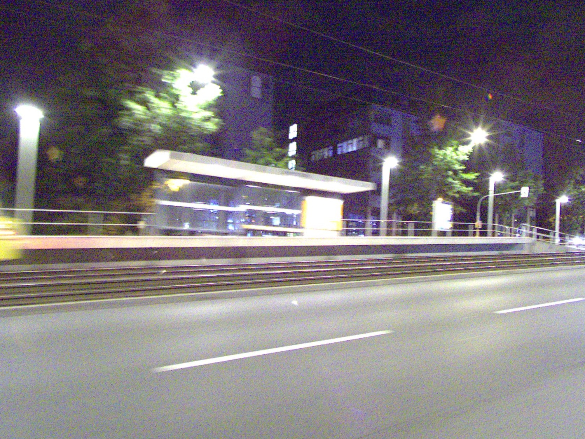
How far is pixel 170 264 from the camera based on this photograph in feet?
42.7

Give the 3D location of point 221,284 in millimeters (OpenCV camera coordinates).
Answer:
(-1626, 1420, 8608)

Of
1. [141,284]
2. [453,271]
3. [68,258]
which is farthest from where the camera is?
[68,258]

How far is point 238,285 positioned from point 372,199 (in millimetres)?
49049

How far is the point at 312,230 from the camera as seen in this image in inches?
780

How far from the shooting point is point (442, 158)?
40.5 m

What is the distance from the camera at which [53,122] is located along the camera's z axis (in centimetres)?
2926

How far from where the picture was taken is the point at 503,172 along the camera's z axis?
48813mm

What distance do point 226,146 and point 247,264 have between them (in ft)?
109

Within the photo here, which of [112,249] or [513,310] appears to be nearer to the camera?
[513,310]

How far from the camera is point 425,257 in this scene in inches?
707

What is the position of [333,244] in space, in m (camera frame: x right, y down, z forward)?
(1.98, 1.19, 18.81)

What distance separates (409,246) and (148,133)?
56.2 feet

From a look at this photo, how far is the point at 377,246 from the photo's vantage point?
20.4 metres

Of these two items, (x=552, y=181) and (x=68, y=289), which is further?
(x=552, y=181)

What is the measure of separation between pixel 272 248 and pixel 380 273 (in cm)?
659

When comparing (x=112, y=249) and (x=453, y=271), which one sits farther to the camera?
(x=112, y=249)

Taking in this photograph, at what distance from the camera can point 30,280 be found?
8.74 meters

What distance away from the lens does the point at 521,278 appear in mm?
10804

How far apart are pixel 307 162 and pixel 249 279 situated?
200 ft

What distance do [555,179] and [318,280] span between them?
65573mm

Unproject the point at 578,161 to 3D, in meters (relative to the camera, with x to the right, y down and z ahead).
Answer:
(42.00, -8.20, 59.00)

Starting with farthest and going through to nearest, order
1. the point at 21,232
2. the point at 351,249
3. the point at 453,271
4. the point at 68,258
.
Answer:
the point at 351,249 > the point at 68,258 > the point at 453,271 > the point at 21,232
